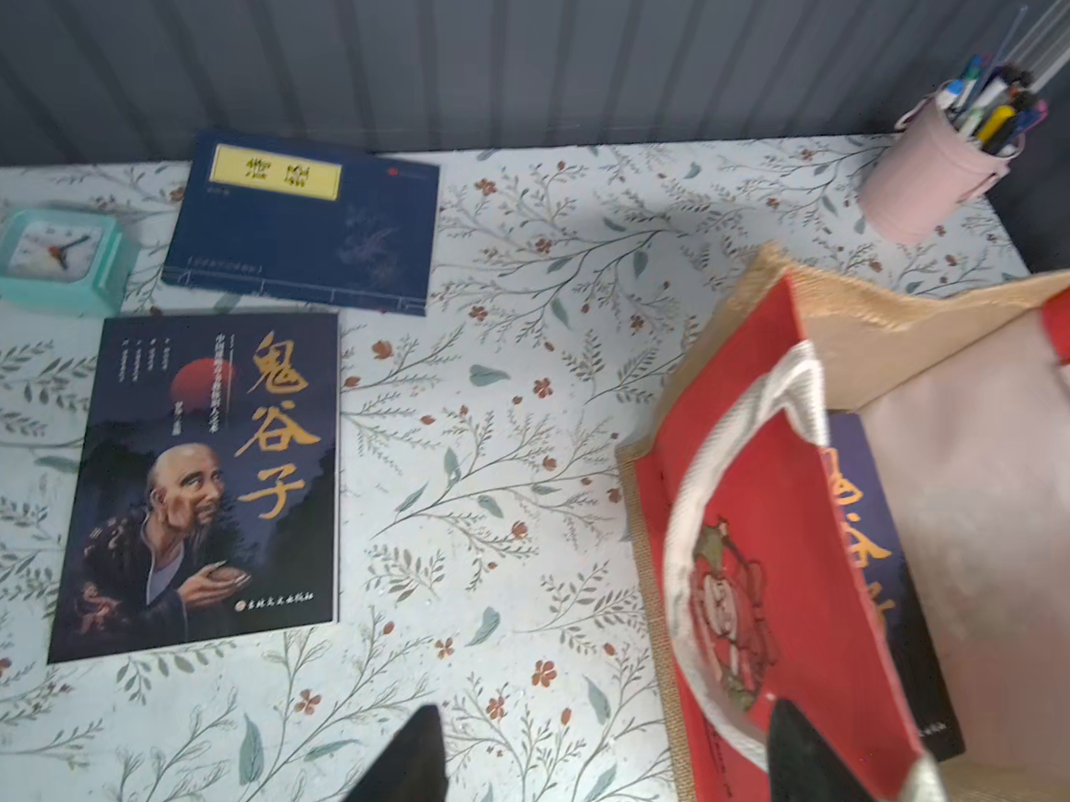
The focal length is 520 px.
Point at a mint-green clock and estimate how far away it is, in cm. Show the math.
Position in the image: (59, 264)
Edge pixels: (53, 312), (66, 210)
Apparent size = √((66 − 53)² + (312 − 210)²) = 103 px
Physical size ≈ 6.6 cm
Depth = focal length × physical size / apparent size = 520 × 6.6 / 103 = 33.3 cm
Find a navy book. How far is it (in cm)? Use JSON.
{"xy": [308, 222], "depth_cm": 41.9}
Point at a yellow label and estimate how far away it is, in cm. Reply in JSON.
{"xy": [241, 167], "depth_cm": 41.8}
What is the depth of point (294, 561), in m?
0.333
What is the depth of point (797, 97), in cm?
56.3
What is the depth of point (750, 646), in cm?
25.1
